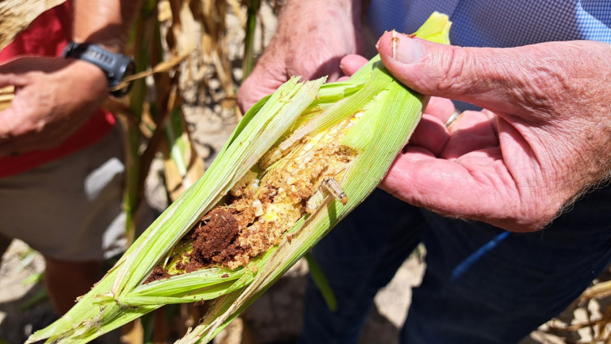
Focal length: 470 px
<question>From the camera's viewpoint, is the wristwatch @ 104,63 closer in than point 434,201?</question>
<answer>no</answer>
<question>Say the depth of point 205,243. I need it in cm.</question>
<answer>Estimated at 27.6 cm.</answer>
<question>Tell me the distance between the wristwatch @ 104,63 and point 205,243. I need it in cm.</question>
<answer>My estimate is 21.7 cm.</answer>
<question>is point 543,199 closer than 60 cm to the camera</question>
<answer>yes</answer>
